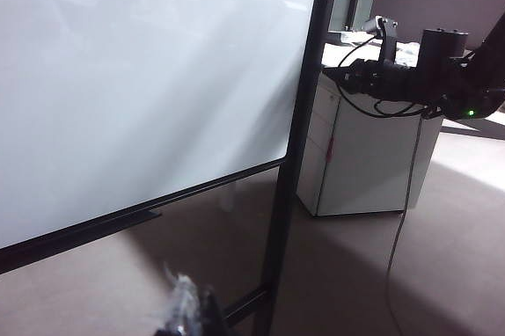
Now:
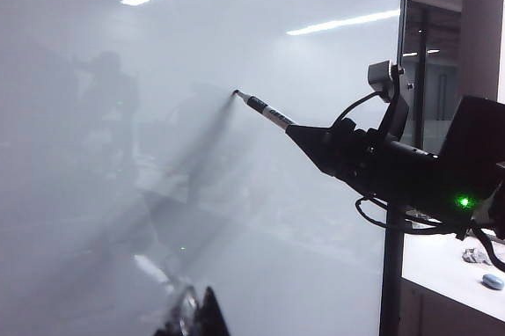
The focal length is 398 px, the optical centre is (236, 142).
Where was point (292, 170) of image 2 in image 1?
out of view
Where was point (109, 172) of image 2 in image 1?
out of view
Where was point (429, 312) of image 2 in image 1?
[343, 118]
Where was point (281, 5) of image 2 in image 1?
out of view
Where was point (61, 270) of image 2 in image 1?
out of view
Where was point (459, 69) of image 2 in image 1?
out of view
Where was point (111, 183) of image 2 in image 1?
out of view
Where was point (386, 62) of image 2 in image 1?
moved
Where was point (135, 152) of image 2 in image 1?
out of view
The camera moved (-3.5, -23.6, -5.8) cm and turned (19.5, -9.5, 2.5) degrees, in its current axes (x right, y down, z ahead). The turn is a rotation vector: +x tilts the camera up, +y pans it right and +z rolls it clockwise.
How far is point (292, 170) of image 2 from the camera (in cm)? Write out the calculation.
Same point in image 1: out of view, so can't triangulate
Estimated depth ≈ 61.0 cm
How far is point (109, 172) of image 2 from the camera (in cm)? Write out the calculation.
Same point in image 1: out of view, so can't triangulate
Estimated depth ≈ 45.6 cm
